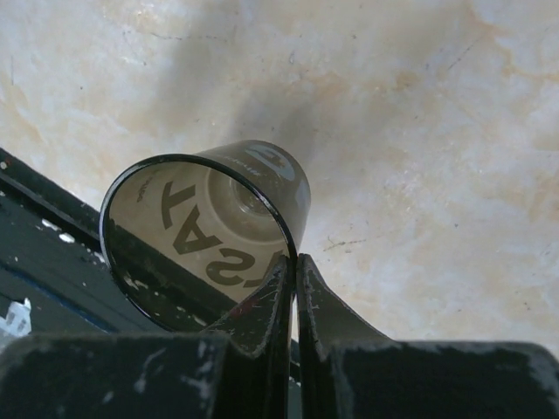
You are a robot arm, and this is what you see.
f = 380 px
I need to know which of point x=36, y=288 and the cup at x=197, y=227 is farther from the camera. Point x=36, y=288.
Tell me the distance between point x=534, y=65 and the cup at x=197, y=227. Round it. 22 centimetres.
What is the distance between the camera and point x=534, y=65? Round it. 21 centimetres.
